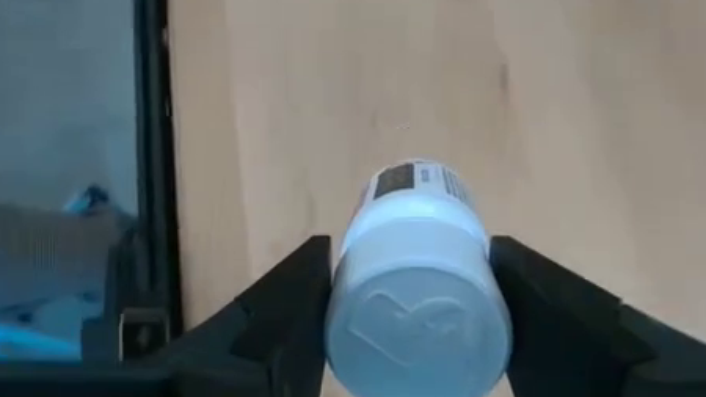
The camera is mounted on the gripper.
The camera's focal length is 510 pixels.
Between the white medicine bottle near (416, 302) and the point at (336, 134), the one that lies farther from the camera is the point at (336, 134).
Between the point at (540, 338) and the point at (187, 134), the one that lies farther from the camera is the point at (187, 134).
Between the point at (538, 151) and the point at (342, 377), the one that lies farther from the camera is the point at (538, 151).
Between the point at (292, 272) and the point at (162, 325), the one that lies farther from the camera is the point at (162, 325).
